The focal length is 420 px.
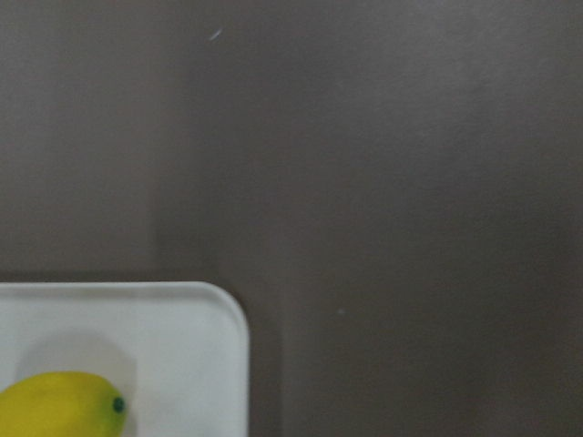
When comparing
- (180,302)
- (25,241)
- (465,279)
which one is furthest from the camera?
(25,241)

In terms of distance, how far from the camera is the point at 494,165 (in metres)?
0.250

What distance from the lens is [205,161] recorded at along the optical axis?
0.926ft

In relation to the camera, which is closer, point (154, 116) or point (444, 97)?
point (444, 97)

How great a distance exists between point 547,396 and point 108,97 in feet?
1.109

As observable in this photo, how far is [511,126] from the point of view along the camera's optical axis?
25.0 centimetres

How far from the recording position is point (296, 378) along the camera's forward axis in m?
0.261

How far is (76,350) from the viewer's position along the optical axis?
28.5cm

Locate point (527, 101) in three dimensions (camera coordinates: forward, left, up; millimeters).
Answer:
(248, -139, 68)

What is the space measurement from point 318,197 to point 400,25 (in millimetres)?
122

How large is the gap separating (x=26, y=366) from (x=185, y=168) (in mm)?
175

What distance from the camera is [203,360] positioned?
27.1 cm

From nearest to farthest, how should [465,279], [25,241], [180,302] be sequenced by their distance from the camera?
[465,279] < [180,302] < [25,241]

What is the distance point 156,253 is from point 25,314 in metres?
0.106

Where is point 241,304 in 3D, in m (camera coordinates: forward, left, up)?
(0.267, 0.032, -0.055)

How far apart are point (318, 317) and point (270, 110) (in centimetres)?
13.6

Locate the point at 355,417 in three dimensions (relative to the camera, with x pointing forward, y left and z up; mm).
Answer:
(254, -38, -121)

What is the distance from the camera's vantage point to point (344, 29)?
27.5cm

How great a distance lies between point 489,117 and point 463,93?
0.071ft

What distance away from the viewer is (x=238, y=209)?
274 mm

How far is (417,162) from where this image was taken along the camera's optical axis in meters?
0.256

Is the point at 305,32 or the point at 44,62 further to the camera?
the point at 44,62

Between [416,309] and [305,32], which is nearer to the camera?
[416,309]
